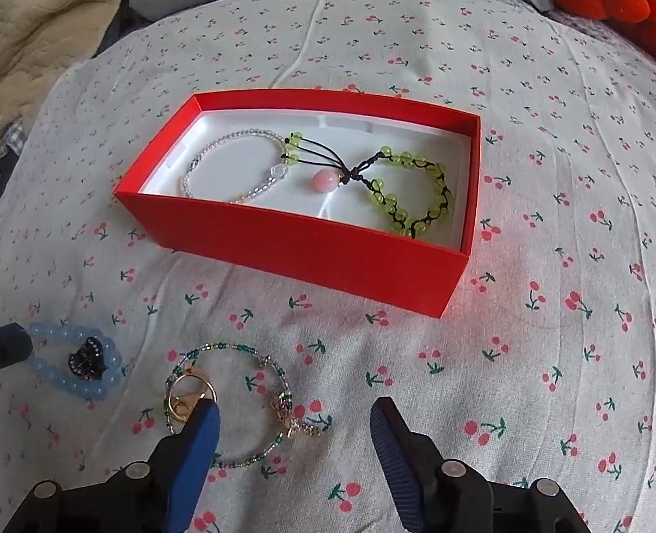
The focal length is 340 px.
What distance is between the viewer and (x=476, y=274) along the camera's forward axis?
0.165m

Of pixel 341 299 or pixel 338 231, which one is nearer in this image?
pixel 338 231

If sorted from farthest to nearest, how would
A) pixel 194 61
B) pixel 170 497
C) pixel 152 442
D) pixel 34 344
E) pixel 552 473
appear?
1. pixel 194 61
2. pixel 34 344
3. pixel 152 442
4. pixel 552 473
5. pixel 170 497

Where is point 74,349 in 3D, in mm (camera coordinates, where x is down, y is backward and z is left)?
(49, -169, 166)

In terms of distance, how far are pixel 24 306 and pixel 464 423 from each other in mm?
326

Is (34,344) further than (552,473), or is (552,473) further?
(34,344)

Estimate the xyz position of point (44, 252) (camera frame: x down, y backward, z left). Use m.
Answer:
(-0.024, -0.220, 0.249)

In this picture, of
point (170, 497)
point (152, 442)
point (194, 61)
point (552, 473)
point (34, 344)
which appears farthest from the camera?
point (194, 61)

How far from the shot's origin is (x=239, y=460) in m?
0.130

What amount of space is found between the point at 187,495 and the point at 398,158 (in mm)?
164

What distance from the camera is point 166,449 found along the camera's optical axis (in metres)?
0.074

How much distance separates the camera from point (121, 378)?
0.156 metres

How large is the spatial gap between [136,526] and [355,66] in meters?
0.335

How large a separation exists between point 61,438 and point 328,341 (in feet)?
0.572

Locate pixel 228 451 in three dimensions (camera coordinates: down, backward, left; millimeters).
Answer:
(85, -133, 45)

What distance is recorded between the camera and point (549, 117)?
0.225m

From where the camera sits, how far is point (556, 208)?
17.8 cm

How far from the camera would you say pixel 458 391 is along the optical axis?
0.435ft

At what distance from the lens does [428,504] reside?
0.060 meters

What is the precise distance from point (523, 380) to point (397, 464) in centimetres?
8.6

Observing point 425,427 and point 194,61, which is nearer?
point 425,427

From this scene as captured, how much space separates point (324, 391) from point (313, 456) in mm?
30

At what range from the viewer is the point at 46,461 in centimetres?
12.5
